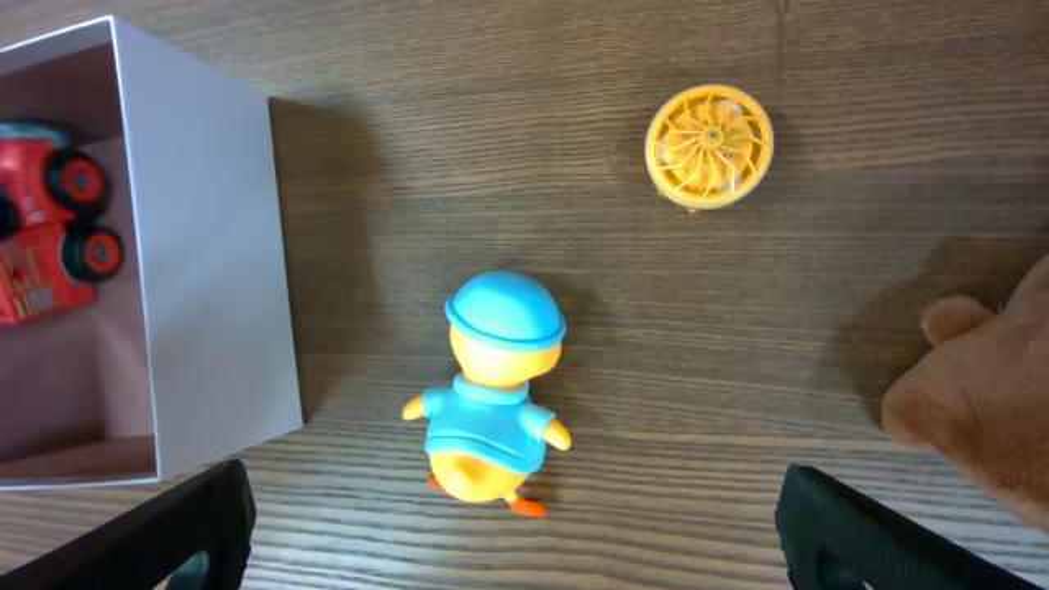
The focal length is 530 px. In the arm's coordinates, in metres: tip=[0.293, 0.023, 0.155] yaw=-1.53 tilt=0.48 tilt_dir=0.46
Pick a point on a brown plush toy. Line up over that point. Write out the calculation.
Brown plush toy: at (967, 403)
Spot straight below the gripper: (592, 368)
Error right in the picture ≈ 0.131 m
Error up in the picture ≈ -0.001 m
Picture right, in the arm's axes = (cos(yaw), sin(yaw)) = (cos(-1.53), sin(-1.53)) = (0.041, -0.999)
Picture up, in the arm's axes = (-sin(yaw), cos(yaw)) = (0.999, 0.041)
Move = error right × picture right + error up × picture up = 0.131 × (0.041, -0.999) + (-0.001) × (0.999, 0.041) = (0.004, -0.131) m
Target = tip + move = (0.293, 0.023) + (0.004, -0.131) = (0.297, -0.108) m
Length of the move = √(0.004² + (-0.131)²) = 0.131 m
Lined up to begin with (within 0.02 m)? 0.131 ≥ 0.02, so no
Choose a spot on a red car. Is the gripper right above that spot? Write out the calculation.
Red car: at (59, 253)
Spot straight below the gripper: (592, 368)
Error right in the picture ≈ -0.293 m
Error up in the picture ≈ 0.058 m
Picture right, in the arm's axes = (cos(yaw), sin(yaw)) = (cos(-1.53), sin(-1.53)) = (0.041, -0.999)
Picture up, in the arm's axes = (-sin(yaw), cos(yaw)) = (0.999, 0.041)
Move = error right × picture right + error up × picture up = -0.293 × (0.041, -0.999) + 0.058 × (0.999, 0.041) = (0.046, 0.295) m
Target = tip + move = (0.293, 0.023) + (0.046, 0.295) = (0.339, 0.318) m
Length of the move = √(0.046² + 0.295²) = 0.299 m
Lined up (within 0.02 m)? 0.299 ≥ 0.02, so no
